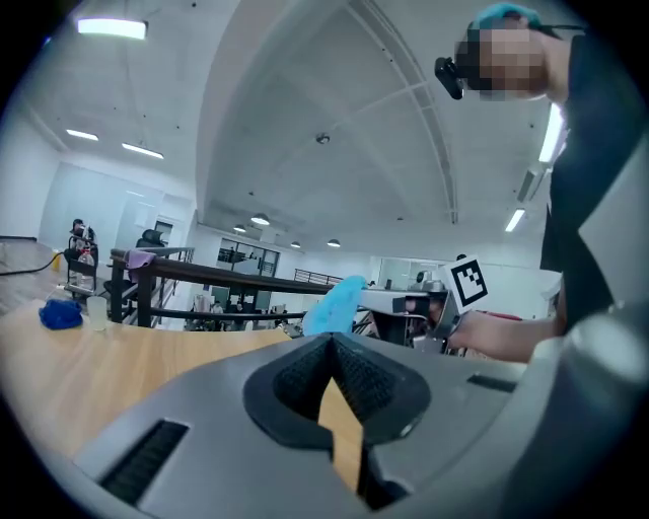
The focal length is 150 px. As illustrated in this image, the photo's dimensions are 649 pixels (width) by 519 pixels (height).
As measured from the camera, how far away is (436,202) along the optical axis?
11.606 ft

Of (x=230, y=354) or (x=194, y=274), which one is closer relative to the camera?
(x=230, y=354)

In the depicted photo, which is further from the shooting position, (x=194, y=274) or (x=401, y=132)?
(x=401, y=132)

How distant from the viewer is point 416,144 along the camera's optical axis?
2.062m

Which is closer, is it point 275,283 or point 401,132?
point 275,283

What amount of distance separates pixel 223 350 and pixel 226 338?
0.098m

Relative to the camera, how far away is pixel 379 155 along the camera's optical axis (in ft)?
8.334

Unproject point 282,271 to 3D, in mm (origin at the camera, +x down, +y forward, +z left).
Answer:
(684, 6454, 1902)

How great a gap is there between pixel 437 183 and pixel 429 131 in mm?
1565

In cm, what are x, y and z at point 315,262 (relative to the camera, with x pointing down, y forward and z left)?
(28.5, 650.8, 45.2)

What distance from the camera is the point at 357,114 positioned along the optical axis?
68.93 inches

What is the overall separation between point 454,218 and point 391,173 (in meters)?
2.880

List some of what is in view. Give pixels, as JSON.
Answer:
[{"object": "blue trash", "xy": [335, 304]}]

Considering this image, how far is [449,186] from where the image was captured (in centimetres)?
270.8

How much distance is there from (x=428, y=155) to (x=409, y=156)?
36.1 cm

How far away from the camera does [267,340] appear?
0.622 m

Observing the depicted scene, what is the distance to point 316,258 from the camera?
6.532 meters

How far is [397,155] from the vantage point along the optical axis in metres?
2.435
